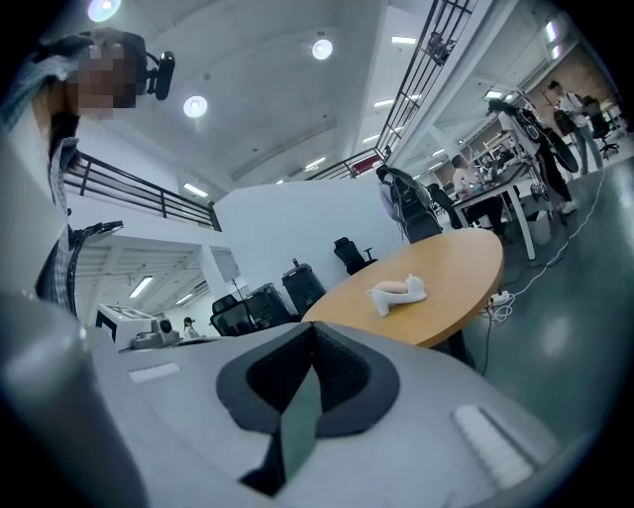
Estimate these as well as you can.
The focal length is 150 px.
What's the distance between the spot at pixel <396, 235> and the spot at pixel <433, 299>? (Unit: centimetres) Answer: roughly 285.1 cm
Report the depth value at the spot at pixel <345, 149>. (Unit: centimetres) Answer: The spot at pixel <345, 149> sits about 511.2 cm away.
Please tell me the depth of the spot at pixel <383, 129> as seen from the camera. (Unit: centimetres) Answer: 337.5 cm, roughly.
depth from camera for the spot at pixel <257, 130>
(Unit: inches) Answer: Somewhere near 135.3 in.
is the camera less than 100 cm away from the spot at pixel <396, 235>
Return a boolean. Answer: False
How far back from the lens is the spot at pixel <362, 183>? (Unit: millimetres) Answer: 2982 mm.
